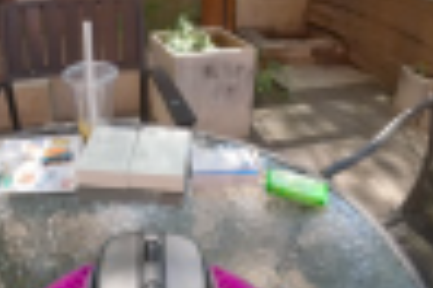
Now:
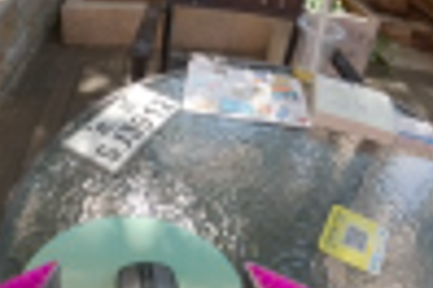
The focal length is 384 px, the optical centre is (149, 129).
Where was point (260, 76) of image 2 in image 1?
[36, 142]
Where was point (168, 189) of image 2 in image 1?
out of view
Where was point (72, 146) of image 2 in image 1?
out of view
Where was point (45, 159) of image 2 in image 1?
out of view
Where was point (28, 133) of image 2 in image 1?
out of view
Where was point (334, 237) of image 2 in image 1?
out of view
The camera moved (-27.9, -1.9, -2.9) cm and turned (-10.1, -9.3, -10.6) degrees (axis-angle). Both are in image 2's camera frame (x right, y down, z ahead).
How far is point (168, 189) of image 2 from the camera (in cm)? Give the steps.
Match in image 1: out of view, so can't triangulate
Depth ~ 46.4 cm
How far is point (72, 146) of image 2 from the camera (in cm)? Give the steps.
Match in image 1: out of view, so can't triangulate
Depth ~ 51.5 cm
